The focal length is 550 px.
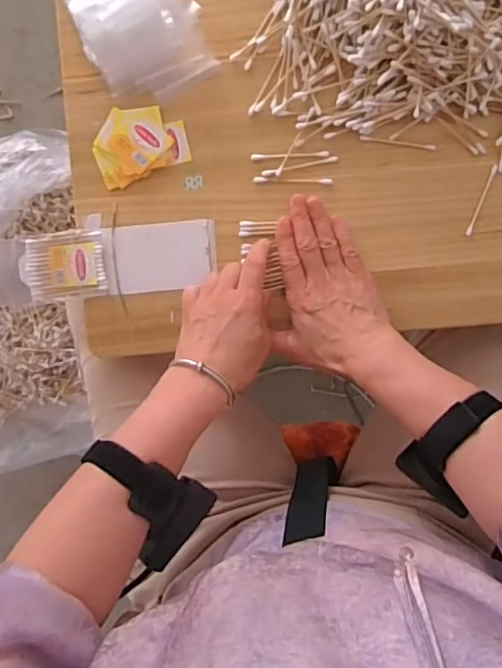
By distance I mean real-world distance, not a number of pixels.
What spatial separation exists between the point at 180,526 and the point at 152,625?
0.10m

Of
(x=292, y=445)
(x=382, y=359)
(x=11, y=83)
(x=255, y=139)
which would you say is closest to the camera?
(x=382, y=359)

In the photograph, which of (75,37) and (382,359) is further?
(75,37)

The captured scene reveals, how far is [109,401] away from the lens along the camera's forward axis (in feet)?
1.81

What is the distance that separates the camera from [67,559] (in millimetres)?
359

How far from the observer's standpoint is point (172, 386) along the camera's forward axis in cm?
43.2

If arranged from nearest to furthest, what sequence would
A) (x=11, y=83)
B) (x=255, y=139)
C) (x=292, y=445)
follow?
(x=255, y=139) < (x=292, y=445) < (x=11, y=83)

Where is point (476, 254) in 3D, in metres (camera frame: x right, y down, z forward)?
(0.200, -0.070, 0.479)

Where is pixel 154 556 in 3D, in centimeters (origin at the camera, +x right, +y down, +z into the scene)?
(-7.0, 16.2, 42.4)

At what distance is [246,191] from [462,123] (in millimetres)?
200

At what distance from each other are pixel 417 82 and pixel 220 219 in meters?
0.21

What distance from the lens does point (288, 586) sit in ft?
0.95

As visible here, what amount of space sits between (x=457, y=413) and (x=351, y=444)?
0.20 metres

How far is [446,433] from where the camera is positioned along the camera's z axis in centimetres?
39.3

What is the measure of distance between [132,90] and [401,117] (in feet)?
0.79

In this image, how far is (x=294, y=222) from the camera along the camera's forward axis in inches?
18.99

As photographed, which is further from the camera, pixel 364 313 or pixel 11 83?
pixel 11 83

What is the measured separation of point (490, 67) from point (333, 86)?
5.20 inches

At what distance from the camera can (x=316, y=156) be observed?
19.16 inches

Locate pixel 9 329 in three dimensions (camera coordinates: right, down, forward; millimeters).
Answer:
(-373, -9, 887)

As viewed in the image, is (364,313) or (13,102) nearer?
(364,313)

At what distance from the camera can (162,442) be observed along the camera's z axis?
41.2cm

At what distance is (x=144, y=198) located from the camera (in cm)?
50.5
